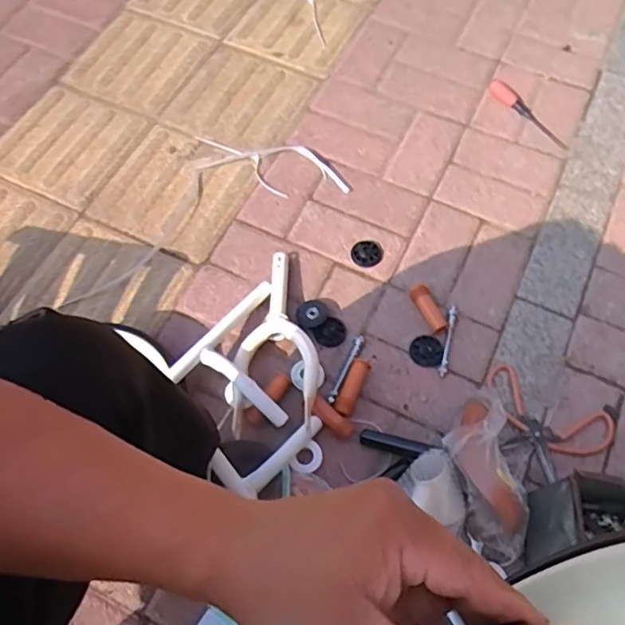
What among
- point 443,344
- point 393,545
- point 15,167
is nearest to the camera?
point 393,545

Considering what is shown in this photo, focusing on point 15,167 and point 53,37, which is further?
point 53,37

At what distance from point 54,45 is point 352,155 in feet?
2.12

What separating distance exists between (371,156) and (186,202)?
1.136 ft

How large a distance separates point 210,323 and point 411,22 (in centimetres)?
78.8

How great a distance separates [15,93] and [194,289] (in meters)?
0.56

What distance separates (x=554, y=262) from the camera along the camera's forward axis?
95.9 centimetres

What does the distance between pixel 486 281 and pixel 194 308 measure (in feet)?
1.58

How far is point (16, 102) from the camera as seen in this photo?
108.5 centimetres

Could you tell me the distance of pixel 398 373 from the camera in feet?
2.89

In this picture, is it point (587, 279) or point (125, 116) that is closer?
point (587, 279)

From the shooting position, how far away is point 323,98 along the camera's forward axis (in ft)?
3.60

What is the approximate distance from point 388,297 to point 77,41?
2.674ft

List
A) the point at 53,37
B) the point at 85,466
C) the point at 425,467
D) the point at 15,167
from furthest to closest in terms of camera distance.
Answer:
the point at 53,37 → the point at 15,167 → the point at 425,467 → the point at 85,466

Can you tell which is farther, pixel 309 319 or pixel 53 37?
pixel 53 37

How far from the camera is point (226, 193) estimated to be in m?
1.00

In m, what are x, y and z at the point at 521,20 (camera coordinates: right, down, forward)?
(0.442, -0.618, 1.202)

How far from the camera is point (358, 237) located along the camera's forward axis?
97.6 centimetres

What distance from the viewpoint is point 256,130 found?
3.483ft

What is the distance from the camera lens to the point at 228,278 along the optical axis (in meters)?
0.93

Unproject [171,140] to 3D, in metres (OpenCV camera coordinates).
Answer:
(-0.261, -0.318, 1.052)

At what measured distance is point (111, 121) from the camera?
1.06 meters

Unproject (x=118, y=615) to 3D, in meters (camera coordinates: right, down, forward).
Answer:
(-0.248, 0.388, 0.727)
